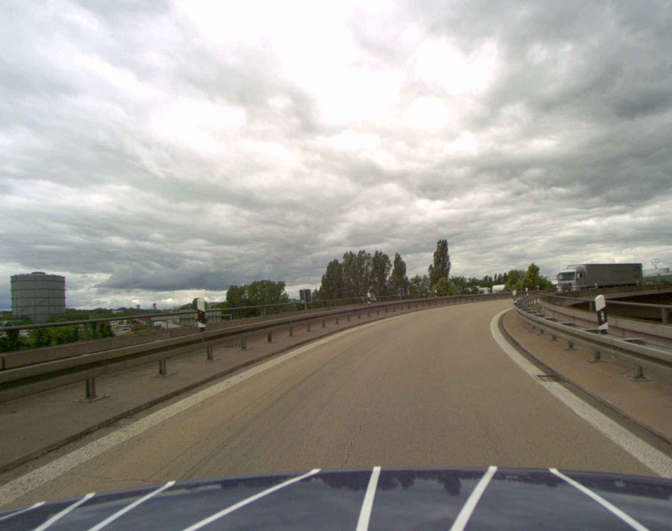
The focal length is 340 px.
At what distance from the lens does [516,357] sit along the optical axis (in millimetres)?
7507

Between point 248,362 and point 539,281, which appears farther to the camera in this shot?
point 539,281

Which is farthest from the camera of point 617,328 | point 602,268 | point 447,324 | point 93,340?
point 93,340

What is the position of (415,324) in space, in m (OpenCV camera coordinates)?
(3.72, 2.69, 15.11)

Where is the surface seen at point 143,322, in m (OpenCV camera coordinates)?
(-3.75, 1.17, 7.31)

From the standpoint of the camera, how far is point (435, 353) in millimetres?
8423

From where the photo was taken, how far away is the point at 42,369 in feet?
17.7

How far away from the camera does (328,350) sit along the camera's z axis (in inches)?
376

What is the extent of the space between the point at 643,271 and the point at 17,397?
2477 inches

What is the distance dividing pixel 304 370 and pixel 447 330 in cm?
757

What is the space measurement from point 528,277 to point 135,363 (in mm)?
54213

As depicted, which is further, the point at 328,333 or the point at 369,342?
the point at 328,333

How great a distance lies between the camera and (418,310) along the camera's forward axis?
23.2m

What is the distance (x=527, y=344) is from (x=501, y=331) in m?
3.41

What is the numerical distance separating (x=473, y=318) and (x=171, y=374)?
47.6ft

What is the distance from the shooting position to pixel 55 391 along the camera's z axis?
4.24m

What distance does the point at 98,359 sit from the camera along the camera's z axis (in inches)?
244

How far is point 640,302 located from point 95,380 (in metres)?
62.2

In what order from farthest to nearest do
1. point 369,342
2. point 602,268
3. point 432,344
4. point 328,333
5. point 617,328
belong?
point 602,268
point 328,333
point 369,342
point 432,344
point 617,328

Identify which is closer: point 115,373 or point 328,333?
point 115,373

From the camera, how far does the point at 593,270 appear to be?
40.7 meters

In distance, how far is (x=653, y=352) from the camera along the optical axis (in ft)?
18.1

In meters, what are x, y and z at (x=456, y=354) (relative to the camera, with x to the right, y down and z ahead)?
(3.08, 2.24, 8.22)
